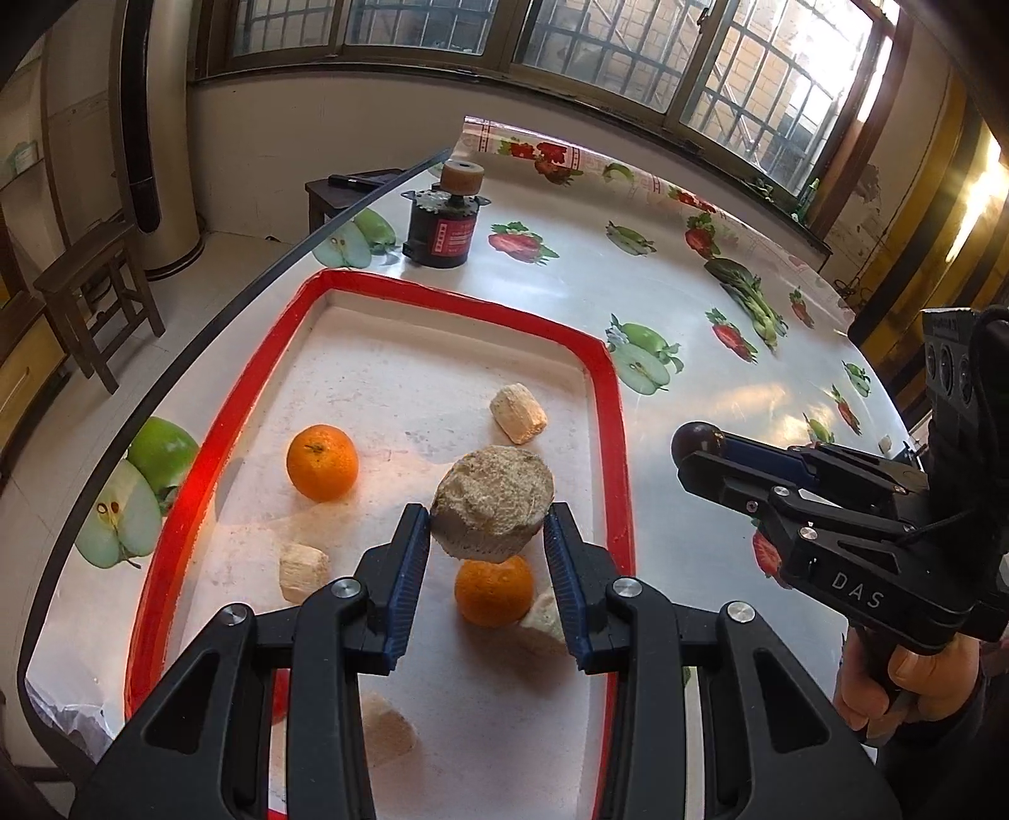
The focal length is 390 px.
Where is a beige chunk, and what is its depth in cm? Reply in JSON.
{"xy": [492, 502], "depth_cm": 11.2}
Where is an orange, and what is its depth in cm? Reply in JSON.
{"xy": [492, 593], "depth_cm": 14.3}
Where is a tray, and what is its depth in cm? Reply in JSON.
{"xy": [404, 366], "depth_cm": 23.6}
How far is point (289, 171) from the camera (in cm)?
124.6
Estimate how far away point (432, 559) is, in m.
0.172
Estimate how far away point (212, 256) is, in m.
1.402
